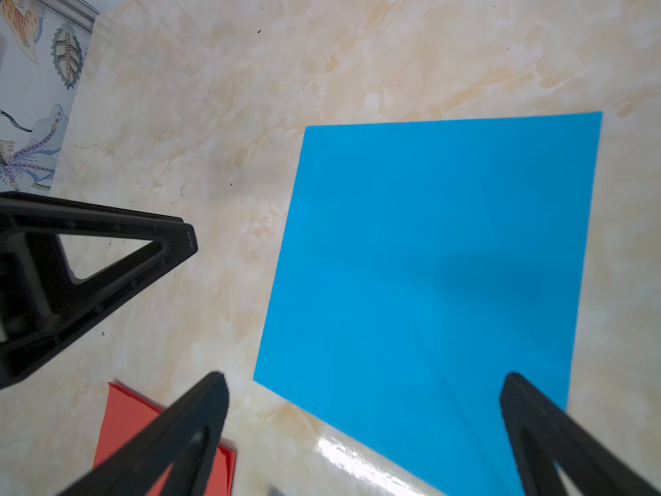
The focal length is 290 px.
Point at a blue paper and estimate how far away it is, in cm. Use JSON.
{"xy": [425, 293], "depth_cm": 16.6}
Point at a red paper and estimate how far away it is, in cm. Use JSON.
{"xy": [131, 413], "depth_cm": 27.2}
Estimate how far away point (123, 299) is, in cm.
12.3
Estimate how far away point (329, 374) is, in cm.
18.6
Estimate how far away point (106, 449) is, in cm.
28.2
